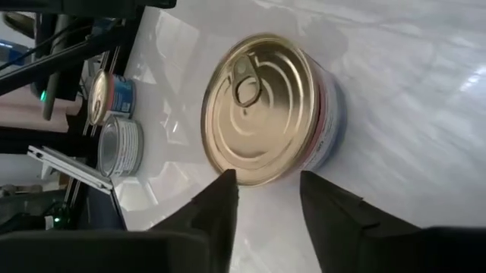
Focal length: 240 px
Please give the three-axis offset from the jaws to the gold-lidded tin at pixel column 260, row 113. (in centimeters)
=> Left by 0.2 centimetres, up by 2.0 centimetres, forward by 3.8 centimetres.
